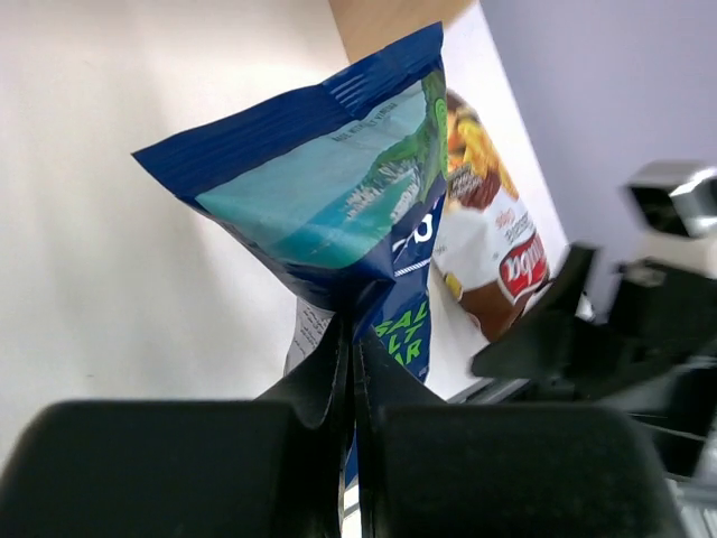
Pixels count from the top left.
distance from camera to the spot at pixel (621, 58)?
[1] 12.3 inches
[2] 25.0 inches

[2] 25.0 inches

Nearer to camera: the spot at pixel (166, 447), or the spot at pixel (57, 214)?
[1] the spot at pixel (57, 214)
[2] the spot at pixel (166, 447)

[2] the spot at pixel (166, 447)

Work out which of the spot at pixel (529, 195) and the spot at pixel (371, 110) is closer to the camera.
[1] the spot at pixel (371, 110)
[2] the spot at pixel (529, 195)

[1] the spot at pixel (371, 110)

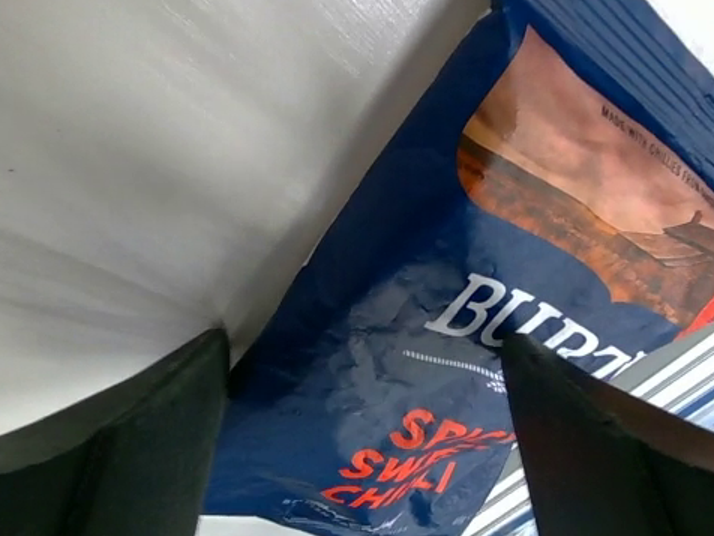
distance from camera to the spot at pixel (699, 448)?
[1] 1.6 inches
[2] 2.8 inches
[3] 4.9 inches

[2] 2.8 inches

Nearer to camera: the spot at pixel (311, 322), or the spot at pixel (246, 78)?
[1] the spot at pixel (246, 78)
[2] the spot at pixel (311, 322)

[1] the spot at pixel (246, 78)

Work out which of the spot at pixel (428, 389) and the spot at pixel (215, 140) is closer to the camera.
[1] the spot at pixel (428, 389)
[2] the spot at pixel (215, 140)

[2] the spot at pixel (215, 140)

